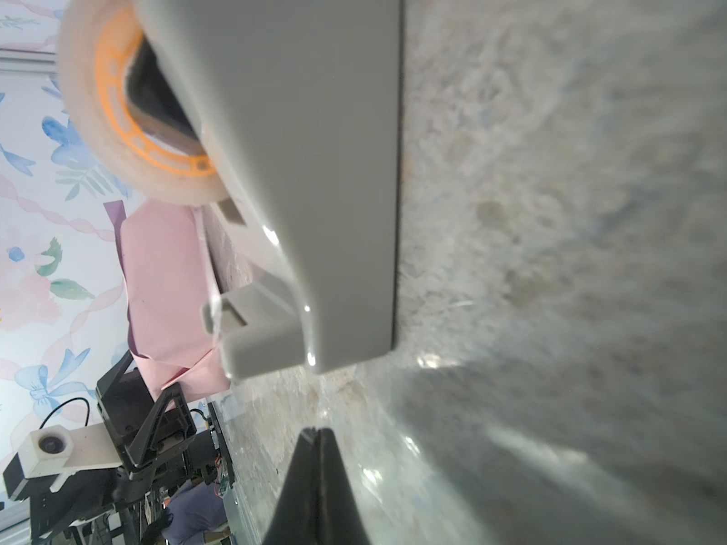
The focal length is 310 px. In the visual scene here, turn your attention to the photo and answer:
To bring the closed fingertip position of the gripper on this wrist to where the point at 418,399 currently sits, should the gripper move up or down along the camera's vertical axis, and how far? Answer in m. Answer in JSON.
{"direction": "up", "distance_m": 0.018}

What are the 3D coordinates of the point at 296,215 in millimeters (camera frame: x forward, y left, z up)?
(63, 15, 11)

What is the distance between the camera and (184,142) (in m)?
0.063

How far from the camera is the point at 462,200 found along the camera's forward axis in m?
0.064

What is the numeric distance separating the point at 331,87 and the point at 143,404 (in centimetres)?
39.9

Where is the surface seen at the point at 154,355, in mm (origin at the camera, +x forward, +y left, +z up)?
(225, 170, -63)

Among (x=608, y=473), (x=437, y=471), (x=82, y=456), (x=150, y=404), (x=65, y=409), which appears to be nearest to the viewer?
(x=608, y=473)

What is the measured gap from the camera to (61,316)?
63.4 cm

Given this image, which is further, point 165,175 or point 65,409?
point 65,409

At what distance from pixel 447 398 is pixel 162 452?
34.3 centimetres

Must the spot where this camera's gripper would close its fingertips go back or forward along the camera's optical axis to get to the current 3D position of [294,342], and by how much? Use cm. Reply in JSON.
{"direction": "back", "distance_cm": 1.8}

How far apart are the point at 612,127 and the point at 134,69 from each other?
81mm

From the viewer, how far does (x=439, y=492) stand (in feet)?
0.286

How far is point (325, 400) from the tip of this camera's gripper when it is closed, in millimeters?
46

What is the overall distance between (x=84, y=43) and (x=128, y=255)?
25.9cm

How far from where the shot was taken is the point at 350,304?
7.6 cm

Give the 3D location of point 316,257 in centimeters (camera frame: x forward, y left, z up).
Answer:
(6.8, 1.1, 0.3)

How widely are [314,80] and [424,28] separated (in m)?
0.024

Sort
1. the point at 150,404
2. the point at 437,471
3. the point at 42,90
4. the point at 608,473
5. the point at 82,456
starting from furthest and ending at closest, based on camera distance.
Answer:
the point at 42,90 > the point at 150,404 > the point at 82,456 > the point at 437,471 > the point at 608,473

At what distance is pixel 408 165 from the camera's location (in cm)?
7.2

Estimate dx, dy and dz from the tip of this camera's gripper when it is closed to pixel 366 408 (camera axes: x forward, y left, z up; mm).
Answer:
(17, -16, 5)

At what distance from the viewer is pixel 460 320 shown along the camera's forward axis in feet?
0.230

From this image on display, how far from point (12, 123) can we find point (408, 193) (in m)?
0.934

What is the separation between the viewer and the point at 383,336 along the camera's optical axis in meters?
0.085

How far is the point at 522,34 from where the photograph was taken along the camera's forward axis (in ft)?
0.166

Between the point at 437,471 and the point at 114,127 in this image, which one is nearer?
the point at 114,127
